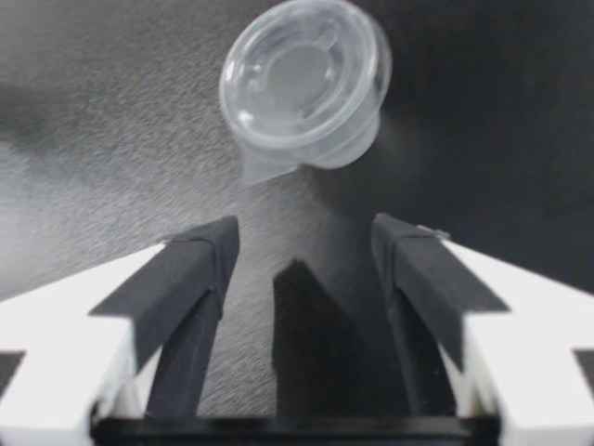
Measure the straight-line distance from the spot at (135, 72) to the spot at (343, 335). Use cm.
About 12.0 centimeters.
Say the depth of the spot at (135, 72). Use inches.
8.1 inches or so.
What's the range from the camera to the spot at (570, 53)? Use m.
Close to 0.148 meters.
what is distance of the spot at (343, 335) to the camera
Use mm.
Its depth is about 148 millimeters.
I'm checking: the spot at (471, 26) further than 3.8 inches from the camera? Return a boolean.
True
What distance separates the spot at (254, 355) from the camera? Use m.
I'd say 0.155 meters.
